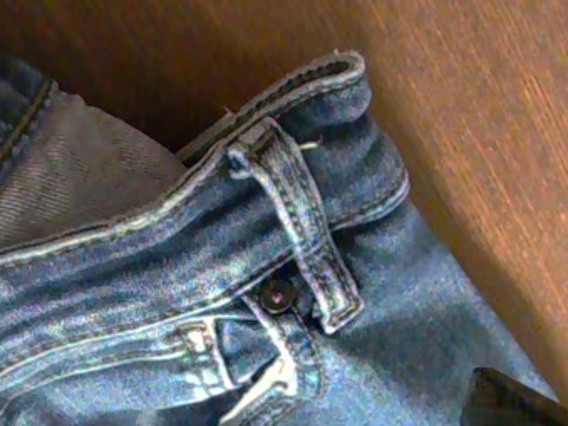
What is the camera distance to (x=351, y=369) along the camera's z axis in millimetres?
155

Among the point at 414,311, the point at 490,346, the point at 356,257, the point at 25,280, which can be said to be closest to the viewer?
the point at 25,280

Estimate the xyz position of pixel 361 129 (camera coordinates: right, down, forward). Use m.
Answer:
(0.018, -0.020, 0.136)

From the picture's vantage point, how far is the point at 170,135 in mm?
159

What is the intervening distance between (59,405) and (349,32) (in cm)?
13.8

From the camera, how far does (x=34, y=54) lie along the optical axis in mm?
138

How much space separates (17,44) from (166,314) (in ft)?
0.268

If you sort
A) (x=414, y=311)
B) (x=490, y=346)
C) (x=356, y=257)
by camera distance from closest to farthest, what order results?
(x=356, y=257) < (x=414, y=311) < (x=490, y=346)

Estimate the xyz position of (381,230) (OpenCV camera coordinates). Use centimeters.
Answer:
(2.5, 0.5, 14.9)

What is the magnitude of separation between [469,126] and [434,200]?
0.089ft

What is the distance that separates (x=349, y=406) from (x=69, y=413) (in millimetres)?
84

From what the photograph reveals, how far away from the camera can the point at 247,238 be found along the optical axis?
0.425 feet

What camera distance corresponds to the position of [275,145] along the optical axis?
123mm

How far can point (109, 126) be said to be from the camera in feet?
0.450

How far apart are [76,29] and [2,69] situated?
0.075 ft

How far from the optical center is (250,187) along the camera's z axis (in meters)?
0.124

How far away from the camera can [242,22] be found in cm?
15.1

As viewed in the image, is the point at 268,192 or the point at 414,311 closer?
the point at 268,192

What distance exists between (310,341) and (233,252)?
0.035m

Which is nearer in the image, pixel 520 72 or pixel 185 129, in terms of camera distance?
pixel 185 129

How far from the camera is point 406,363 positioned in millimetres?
166

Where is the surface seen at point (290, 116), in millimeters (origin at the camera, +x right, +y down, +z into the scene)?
(1, -23, 129)

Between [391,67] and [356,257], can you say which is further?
[391,67]
